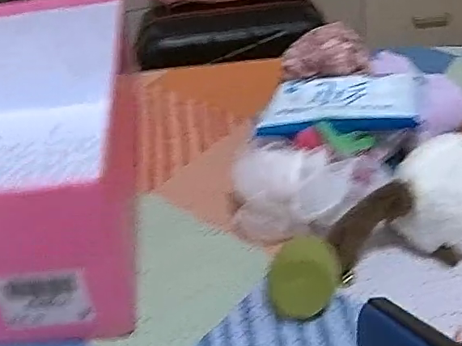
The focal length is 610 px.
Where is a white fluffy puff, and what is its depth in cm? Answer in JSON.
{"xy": [273, 181], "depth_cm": 36.1}
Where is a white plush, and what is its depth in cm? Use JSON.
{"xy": [459, 197], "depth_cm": 31.6}
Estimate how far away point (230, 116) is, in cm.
52.1
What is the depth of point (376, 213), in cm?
32.8
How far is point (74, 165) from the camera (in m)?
0.479
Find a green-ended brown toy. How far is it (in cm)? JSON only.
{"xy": [302, 282], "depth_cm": 31.5}
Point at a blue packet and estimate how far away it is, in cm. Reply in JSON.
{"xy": [342, 100], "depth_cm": 42.4}
